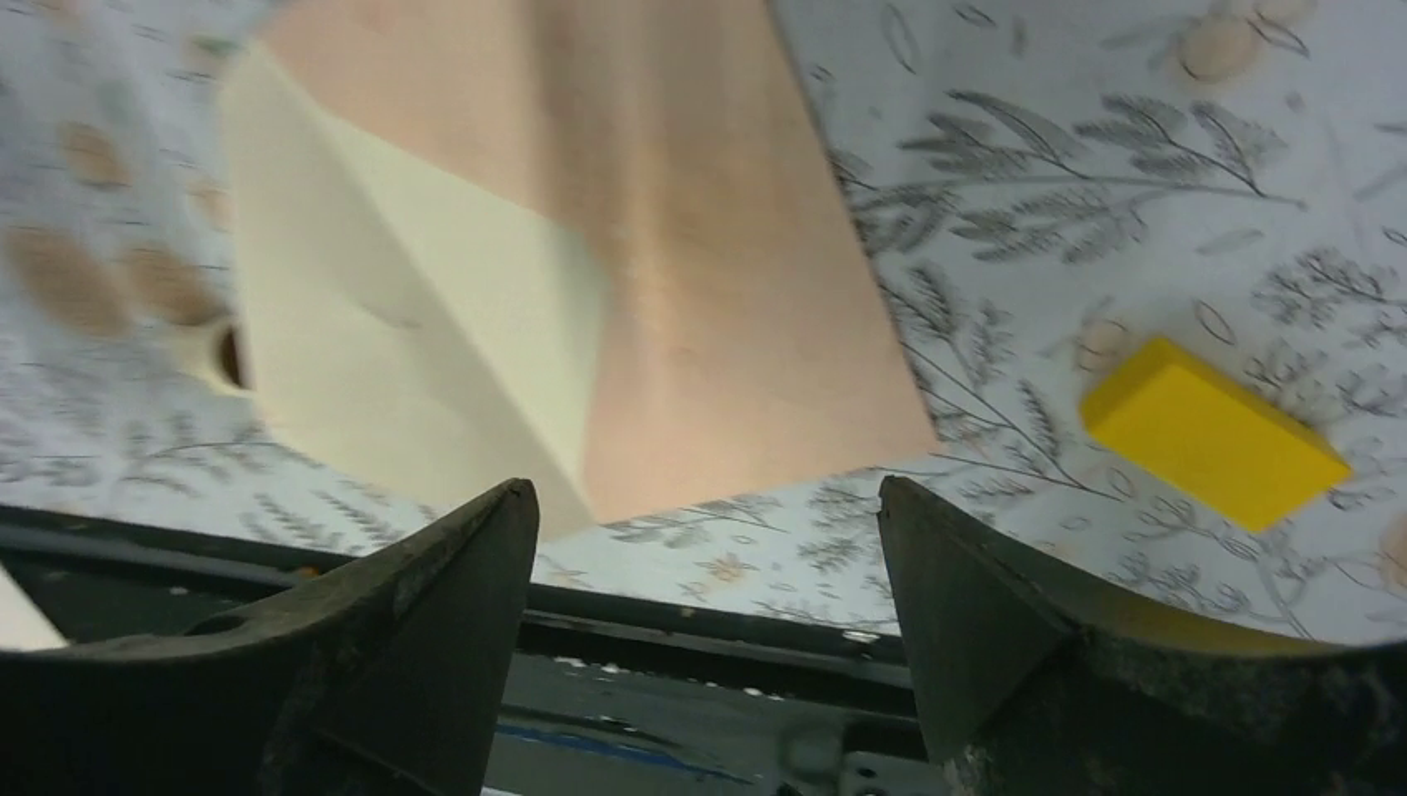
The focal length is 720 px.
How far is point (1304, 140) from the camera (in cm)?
13.2
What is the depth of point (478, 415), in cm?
22.1
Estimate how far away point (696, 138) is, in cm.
15.8
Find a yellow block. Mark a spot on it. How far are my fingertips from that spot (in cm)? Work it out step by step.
Where the fingertips would meet: pixel (706, 494), depth ≈ 14.9 cm
Yellow block: pixel (1170, 413), depth ≈ 15.7 cm
Ahead = object depth - fingertip depth = 15.7 - 14.9 = 0.8 cm
Right of the fingertips ≈ 10.2 cm
Down from the fingertips ≈ -1.7 cm
Distance = √(ahead² + right² + down²) = √(0.8² + 10.2² + (-1.7)²) = 10.4 cm
